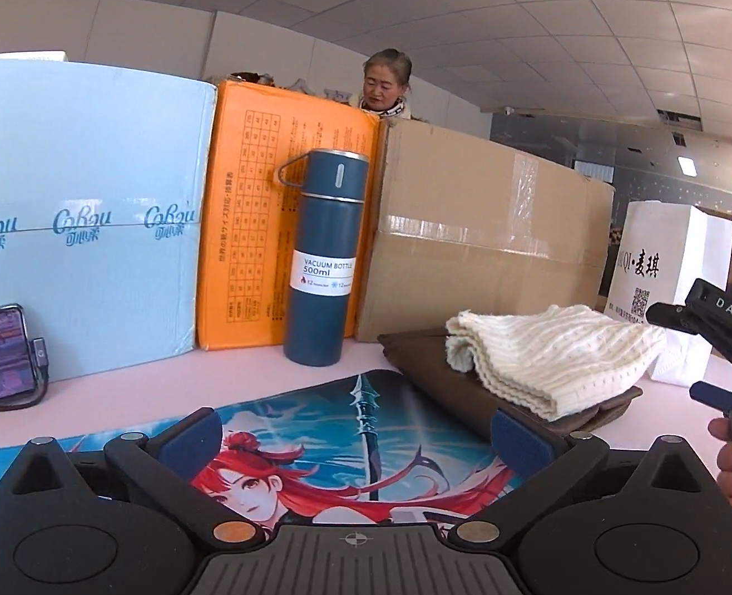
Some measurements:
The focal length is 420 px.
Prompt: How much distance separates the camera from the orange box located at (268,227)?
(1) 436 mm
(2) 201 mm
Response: 1

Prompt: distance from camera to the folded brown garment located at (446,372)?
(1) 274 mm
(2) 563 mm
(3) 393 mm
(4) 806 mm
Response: 3

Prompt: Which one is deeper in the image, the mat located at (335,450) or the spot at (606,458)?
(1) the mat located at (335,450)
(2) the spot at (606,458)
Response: 1

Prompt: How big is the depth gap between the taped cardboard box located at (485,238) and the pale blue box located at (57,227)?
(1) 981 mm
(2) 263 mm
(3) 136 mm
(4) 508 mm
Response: 2

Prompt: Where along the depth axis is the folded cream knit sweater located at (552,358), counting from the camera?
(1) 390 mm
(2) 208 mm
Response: 1

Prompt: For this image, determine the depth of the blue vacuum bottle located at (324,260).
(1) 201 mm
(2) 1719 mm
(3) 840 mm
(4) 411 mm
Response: 4

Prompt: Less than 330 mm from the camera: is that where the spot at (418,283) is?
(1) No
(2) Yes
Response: 1

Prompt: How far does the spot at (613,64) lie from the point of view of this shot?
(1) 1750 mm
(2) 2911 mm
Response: 2

